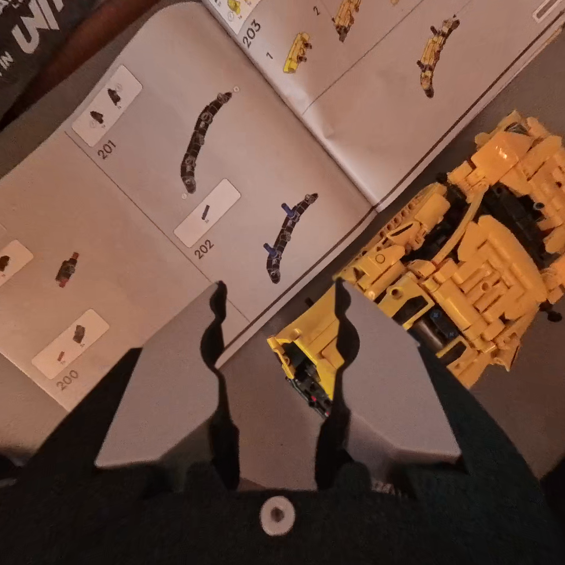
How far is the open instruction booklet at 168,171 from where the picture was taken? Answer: Approx. 21.4 cm.
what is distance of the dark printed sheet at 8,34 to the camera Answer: Approx. 18.6 cm.
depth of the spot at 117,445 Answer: Approx. 6.1 cm.
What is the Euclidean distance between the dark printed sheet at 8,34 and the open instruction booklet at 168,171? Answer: Approx. 10.6 cm.
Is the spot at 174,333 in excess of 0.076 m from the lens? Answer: Yep.
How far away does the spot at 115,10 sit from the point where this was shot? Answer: Approx. 22.4 cm.
